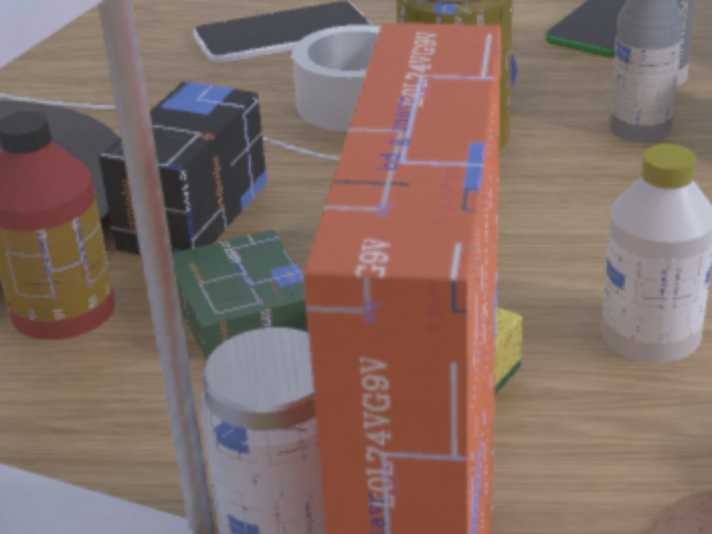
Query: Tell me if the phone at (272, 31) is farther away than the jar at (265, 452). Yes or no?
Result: yes
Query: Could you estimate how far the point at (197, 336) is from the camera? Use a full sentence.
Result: The depth of the point at (197, 336) is 32.8in.
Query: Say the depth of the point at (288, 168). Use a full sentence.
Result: Measured from the camera, the point at (288, 168) is 40.2in away.
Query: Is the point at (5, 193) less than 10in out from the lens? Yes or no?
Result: no
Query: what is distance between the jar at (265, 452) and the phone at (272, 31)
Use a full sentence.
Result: The vector from the jar at (265, 452) to the phone at (272, 31) has a length of 26.5in.
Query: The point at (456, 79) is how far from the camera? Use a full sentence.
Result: The estimated depth of the point at (456, 79) from the camera is 20.1in.
